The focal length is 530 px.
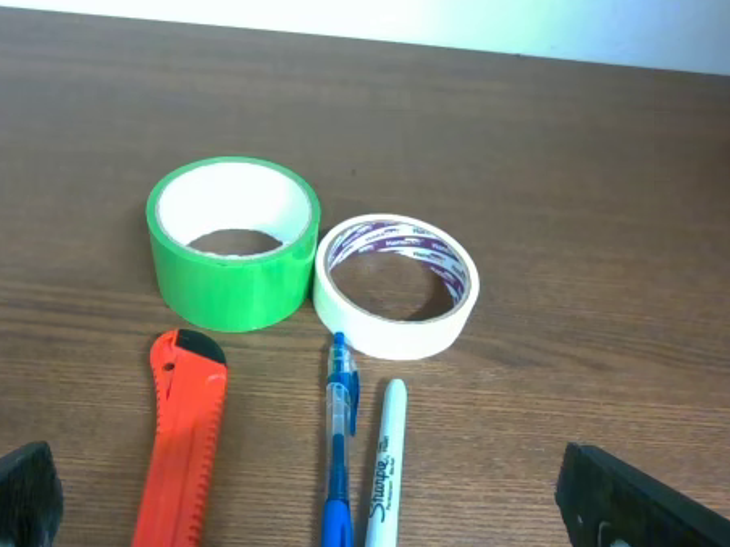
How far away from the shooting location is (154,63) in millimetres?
471

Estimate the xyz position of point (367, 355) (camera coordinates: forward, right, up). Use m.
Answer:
(0.278, 0.001, -0.043)

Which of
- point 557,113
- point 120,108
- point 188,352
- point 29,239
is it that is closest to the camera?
point 188,352

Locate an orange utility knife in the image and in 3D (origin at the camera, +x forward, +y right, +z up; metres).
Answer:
(186,449), at (0.213, -0.075, -0.074)

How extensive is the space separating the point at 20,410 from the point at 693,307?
38.4 centimetres

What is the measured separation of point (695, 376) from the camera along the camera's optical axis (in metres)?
0.31

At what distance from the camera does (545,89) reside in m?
0.55

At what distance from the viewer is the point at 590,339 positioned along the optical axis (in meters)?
0.31

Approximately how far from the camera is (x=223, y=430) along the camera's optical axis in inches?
9.24

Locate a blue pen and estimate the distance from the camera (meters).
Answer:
(338, 457), 0.230 meters

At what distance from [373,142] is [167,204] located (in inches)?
7.99

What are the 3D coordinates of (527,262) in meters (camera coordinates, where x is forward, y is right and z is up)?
(0.353, 0.104, 0.007)

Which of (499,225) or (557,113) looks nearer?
(499,225)

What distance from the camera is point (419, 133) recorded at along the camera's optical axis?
450mm

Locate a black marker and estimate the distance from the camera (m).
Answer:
[385, 471], 0.224 m

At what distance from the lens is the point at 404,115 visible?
0.47 m

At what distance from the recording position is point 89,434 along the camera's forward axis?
0.22 meters

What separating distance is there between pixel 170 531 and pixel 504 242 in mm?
267

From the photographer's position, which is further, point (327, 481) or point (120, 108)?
point (120, 108)

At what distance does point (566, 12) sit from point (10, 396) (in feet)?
2.03
